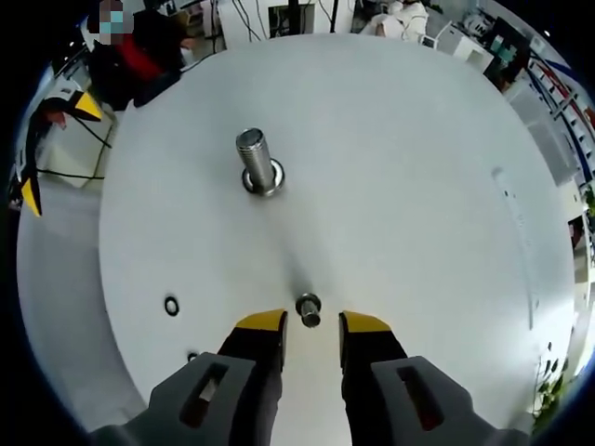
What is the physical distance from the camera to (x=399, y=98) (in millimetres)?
217

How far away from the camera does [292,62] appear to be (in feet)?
0.78

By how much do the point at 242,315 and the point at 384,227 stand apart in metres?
0.14

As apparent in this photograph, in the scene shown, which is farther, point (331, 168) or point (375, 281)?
point (331, 168)

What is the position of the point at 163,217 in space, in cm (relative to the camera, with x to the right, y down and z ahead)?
(-14.4, -0.9, 16.5)

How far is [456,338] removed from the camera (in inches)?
5.30

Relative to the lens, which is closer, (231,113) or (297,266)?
(297,266)

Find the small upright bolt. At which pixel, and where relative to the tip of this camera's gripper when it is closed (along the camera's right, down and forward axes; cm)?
(307,309), offset (-0.2, -0.5, 0.2)

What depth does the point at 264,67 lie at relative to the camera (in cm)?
23.3

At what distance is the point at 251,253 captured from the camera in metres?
0.16

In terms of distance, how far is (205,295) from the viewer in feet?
0.48

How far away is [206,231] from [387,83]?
0.32 meters

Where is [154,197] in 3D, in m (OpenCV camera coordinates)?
(-0.165, -0.033, 0.171)

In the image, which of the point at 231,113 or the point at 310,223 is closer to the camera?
the point at 310,223

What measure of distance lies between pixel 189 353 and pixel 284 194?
6.87 inches

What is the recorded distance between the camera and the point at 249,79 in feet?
0.73

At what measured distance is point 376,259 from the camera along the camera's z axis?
0.516 ft

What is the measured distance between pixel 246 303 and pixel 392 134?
0.23 meters
